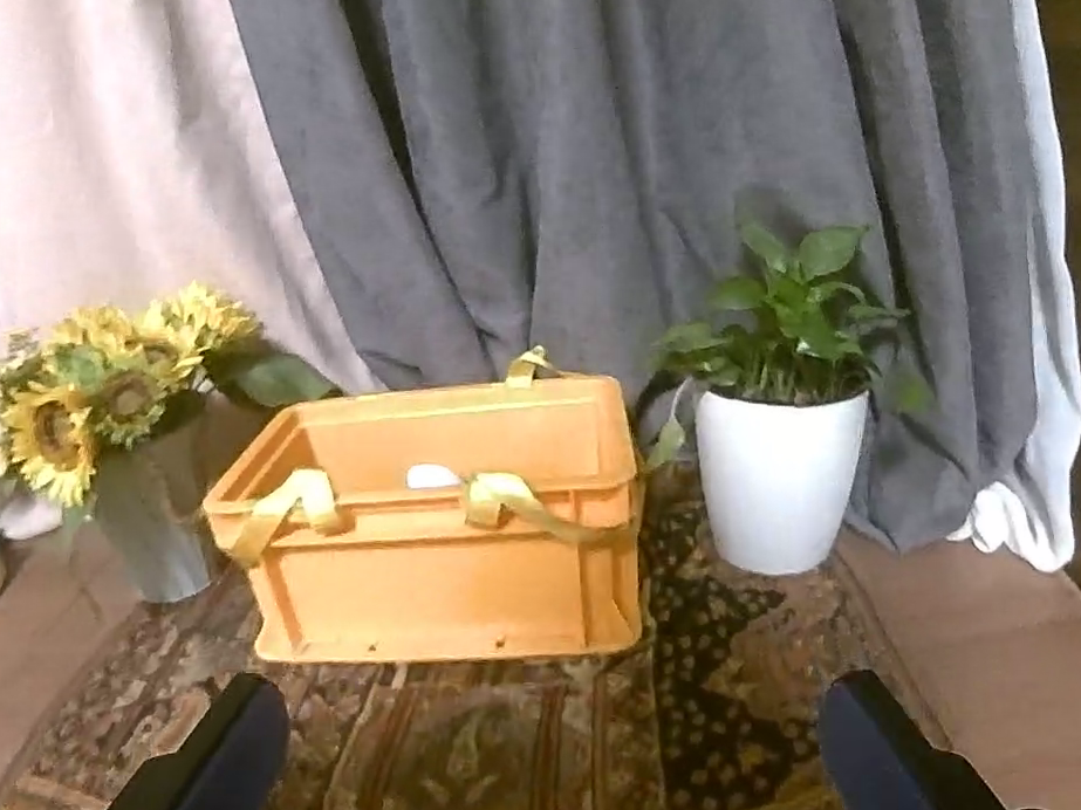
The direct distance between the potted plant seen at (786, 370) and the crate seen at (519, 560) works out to 9.3 inches.
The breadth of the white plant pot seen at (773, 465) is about 4.7 inches.
